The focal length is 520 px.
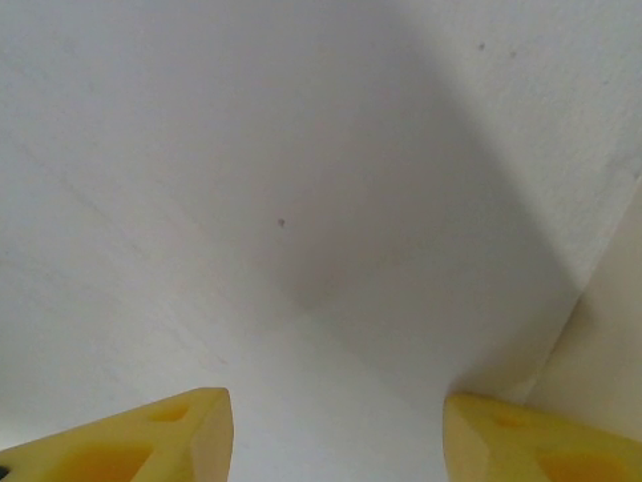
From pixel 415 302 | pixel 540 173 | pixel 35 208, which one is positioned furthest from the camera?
pixel 35 208

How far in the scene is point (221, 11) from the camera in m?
0.072

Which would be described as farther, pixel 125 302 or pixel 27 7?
pixel 125 302

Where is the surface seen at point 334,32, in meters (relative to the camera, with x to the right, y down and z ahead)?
(0.002, -0.026, 0.065)

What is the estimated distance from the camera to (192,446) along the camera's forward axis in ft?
0.235

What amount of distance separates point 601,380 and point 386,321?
1.29 inches

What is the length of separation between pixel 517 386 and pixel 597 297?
22 mm

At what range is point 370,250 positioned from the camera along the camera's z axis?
0.266ft

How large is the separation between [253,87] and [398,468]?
0.081 m

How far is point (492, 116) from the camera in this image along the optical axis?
0.060 meters

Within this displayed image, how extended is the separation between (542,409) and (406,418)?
27 mm

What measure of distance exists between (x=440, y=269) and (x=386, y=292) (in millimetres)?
12

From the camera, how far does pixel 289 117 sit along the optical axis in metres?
0.075

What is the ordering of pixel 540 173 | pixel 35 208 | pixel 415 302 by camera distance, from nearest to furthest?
1. pixel 540 173
2. pixel 415 302
3. pixel 35 208

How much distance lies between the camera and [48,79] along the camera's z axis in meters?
0.098

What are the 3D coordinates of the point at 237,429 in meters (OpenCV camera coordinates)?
(-0.022, 0.049, 0.137)

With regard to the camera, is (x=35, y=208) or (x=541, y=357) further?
(x=35, y=208)

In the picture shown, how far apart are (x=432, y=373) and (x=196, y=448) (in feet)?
0.131

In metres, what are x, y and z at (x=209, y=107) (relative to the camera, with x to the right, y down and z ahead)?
(-0.017, -0.021, 0.082)

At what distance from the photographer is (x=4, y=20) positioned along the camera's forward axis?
98 millimetres

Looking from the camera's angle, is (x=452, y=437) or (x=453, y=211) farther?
(x=452, y=437)

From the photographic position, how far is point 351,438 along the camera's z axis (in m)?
0.110

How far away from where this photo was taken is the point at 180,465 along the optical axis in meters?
0.067
